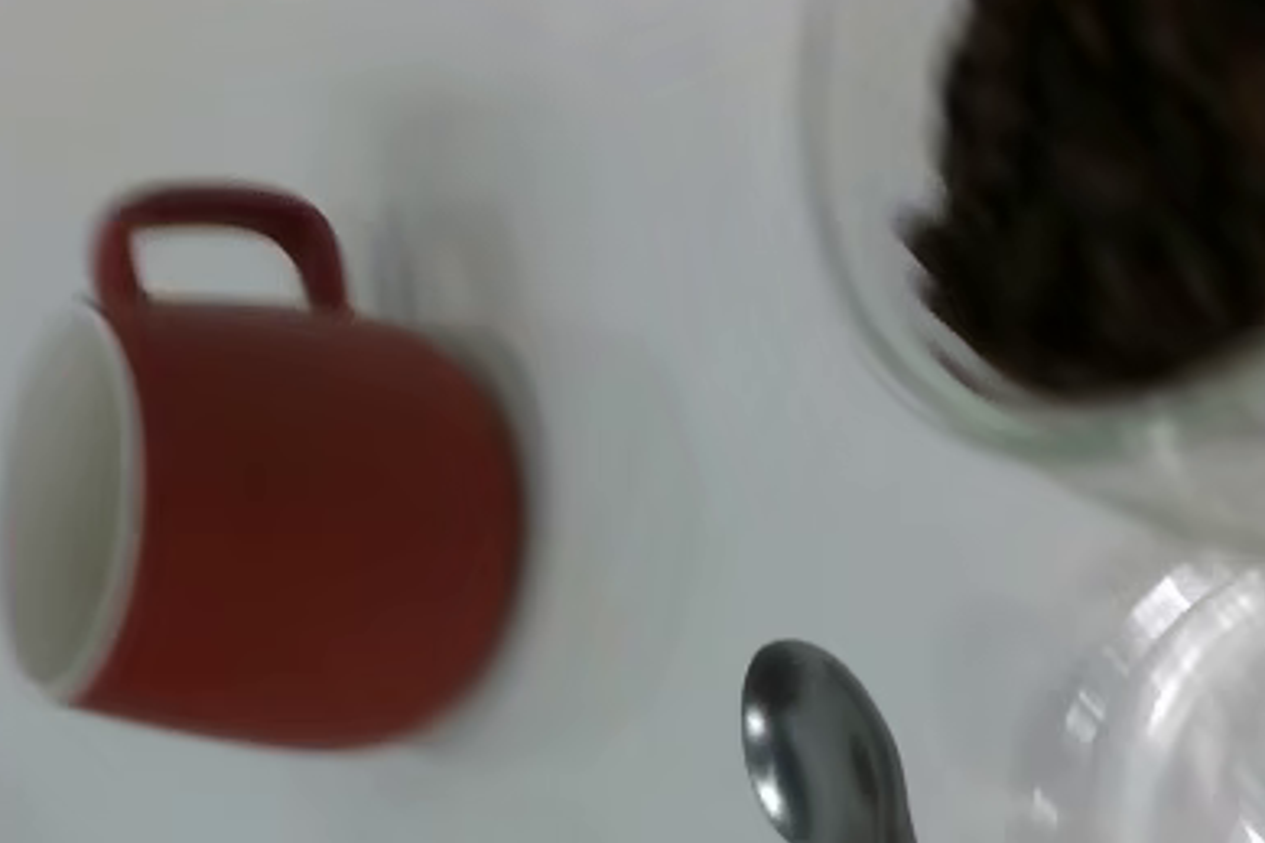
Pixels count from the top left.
**Question:** depth of the beans
**Answer:** It's about 19.1 centimetres away.

**Question:** depth of the red cup
**Answer:** It's about 36.6 centimetres away.

**Question:** depth of the spoon
**Answer:** It's about 20.1 centimetres away.

**Question:** Determine the physical width of the red cup.
**Answer:** roughly 11.0 centimetres

